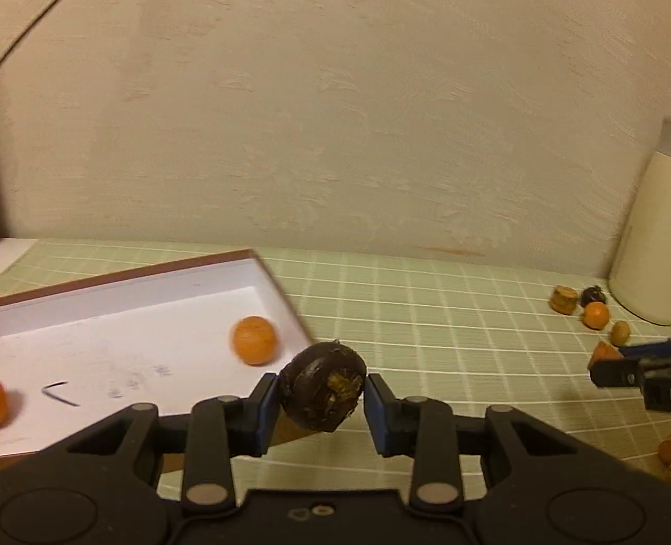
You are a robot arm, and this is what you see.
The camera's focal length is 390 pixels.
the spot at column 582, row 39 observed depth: 36.3 centimeters
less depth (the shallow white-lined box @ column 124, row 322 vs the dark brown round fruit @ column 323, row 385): The dark brown round fruit
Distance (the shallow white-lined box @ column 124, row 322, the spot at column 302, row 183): 27.0 centimeters
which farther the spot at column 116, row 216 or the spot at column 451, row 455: The spot at column 116, row 216
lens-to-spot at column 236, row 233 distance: 51.9 centimeters
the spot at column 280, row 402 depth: 13.6 centimeters
